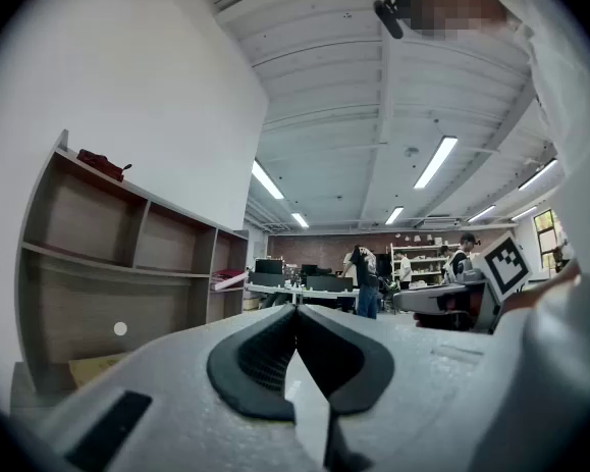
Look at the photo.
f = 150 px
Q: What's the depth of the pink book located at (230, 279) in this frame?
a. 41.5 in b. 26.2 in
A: b
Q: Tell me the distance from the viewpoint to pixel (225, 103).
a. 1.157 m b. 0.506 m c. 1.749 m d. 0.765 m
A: d
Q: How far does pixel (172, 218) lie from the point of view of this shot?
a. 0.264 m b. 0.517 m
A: b
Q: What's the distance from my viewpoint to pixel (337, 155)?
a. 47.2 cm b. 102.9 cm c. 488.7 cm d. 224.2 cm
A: d
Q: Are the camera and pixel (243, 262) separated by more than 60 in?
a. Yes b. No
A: b
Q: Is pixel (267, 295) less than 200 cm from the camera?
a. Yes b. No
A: b
